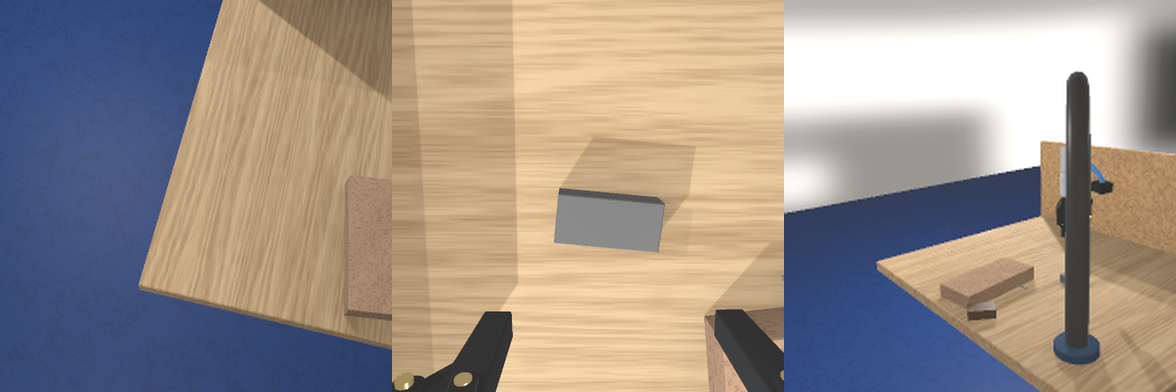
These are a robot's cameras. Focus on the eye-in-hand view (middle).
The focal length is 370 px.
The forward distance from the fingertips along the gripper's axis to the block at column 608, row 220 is 107 millimetres.
